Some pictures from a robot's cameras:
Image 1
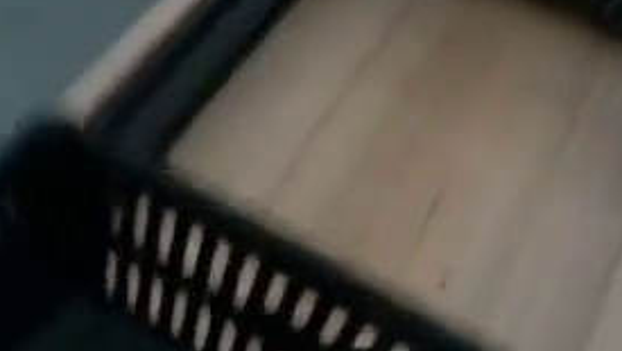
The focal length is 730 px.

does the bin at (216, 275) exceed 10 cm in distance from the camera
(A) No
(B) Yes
(B) Yes
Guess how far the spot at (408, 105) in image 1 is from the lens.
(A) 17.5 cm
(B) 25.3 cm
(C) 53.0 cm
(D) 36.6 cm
(B) 25.3 cm
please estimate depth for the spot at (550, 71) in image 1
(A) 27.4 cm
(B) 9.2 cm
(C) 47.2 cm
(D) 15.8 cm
(A) 27.4 cm
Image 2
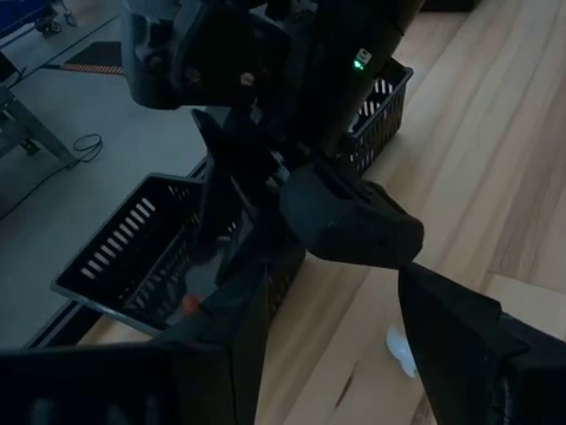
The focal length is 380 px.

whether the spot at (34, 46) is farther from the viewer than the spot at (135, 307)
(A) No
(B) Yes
(B) Yes
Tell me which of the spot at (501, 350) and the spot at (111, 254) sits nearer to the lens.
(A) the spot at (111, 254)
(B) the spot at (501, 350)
(B) the spot at (501, 350)
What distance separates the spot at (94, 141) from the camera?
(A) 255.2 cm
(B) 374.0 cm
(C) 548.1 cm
(A) 255.2 cm
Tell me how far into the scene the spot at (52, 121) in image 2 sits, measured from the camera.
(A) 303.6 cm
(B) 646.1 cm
(A) 303.6 cm
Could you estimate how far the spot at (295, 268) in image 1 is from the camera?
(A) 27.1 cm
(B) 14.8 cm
(B) 14.8 cm
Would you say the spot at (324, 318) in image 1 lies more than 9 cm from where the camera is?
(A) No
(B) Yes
(B) Yes
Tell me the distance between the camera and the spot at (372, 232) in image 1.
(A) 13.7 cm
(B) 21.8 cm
(B) 21.8 cm
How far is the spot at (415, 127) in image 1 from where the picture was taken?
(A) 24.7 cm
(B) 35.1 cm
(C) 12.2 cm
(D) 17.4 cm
(A) 24.7 cm
